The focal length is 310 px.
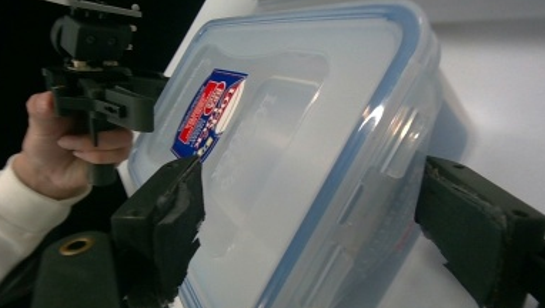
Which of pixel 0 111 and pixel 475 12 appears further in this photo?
pixel 0 111

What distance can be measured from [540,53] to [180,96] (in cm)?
19.5

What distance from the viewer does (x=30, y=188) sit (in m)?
0.324

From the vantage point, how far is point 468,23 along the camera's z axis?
15.3 cm

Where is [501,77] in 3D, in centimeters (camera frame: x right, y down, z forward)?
(10.1, -3.4, 13.3)

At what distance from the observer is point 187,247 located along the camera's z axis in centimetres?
7.9

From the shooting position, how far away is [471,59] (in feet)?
0.478

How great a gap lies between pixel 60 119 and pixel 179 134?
0.430ft

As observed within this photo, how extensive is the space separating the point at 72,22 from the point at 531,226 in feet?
1.042

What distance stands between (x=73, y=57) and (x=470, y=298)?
32.0 cm

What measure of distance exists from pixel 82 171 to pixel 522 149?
0.352m

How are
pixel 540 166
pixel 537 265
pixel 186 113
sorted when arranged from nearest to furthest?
pixel 537 265 → pixel 540 166 → pixel 186 113

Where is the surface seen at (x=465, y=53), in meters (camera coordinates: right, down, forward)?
(0.095, -0.049, 0.149)

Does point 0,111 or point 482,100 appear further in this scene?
point 0,111

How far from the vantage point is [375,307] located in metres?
0.134

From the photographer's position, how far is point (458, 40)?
0.505ft

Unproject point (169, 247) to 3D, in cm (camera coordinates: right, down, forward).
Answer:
(-2.3, 2.1, 7.0)

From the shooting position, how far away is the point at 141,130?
0.209 m

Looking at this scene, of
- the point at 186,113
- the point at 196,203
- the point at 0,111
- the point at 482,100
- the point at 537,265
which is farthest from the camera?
the point at 0,111

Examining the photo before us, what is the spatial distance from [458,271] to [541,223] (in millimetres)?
23

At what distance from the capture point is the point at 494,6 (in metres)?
0.147

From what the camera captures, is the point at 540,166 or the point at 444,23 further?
the point at 444,23

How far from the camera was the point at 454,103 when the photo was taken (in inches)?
5.65
